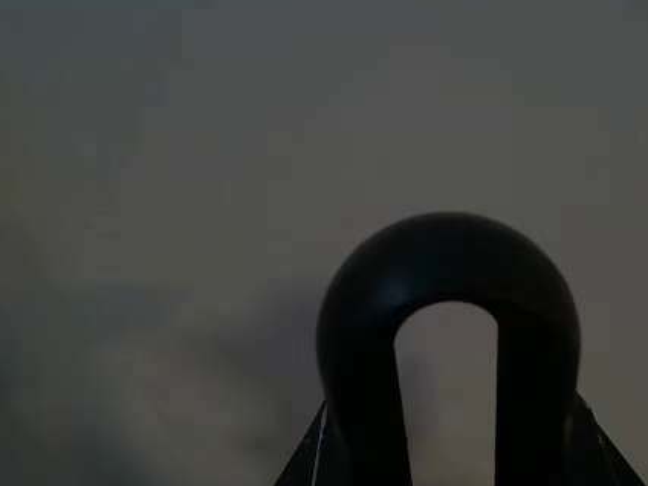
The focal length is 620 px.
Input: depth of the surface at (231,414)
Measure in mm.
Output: 342
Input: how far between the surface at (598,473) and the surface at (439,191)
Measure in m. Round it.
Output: 0.15
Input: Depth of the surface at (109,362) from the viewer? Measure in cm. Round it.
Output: 36
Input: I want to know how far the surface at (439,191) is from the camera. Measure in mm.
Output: 217
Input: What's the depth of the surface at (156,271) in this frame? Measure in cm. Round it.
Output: 30
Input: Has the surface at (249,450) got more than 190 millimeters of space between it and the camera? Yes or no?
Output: Yes.
